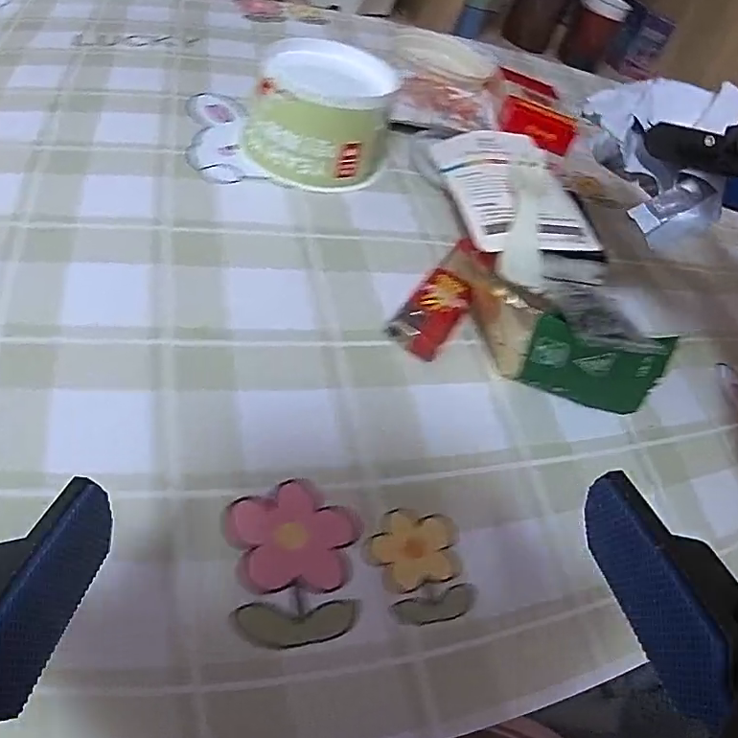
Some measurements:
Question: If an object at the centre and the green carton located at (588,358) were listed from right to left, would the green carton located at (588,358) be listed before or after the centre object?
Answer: Before.

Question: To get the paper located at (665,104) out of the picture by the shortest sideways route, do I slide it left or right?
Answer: Right.

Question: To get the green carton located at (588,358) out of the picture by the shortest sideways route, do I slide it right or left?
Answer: Right.

